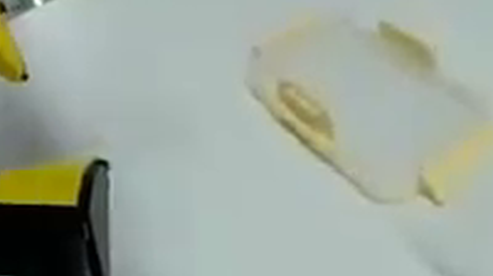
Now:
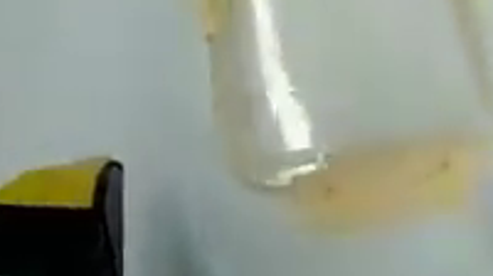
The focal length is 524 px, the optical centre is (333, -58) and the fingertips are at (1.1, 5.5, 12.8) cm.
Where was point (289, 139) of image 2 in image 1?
[391, 170]
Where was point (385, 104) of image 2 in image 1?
[430, 135]
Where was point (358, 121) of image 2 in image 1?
[421, 147]
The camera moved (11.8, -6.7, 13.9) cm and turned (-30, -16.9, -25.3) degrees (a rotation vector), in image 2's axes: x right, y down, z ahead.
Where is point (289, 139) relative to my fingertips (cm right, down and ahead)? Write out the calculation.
Match in image 1: (391, 170)
Lens distortion: large, but it mostly cancels out here
Corrected for the turn = (391, 170) rotated by (30, 16.9, 25.3) degrees = (499, -70)
Disparity in x = 499 − 289 = 210 px
Pixels from centre = 499 − 333 = 166 px
Depth = (focal length × move right − pixels from centre × move ahead) ÷ disparity = (524 × 11.8 − 166 × 13.9) ÷ 210 = (6183.2 − 2307.4) ÷ 210 = 3875.8 ÷ 210 = 18.5 cm
Right of the camera ≈ -1.6 cm
Down from the camera ≈ 7.3 cm
From the fingertips = (right, down, depth) − fingertips = (-1.6, 7.3, 18.5) − (1.1, 5.5, 12.8) = (-2.7, 1.8, 5.7) cm
Between the fingers? no
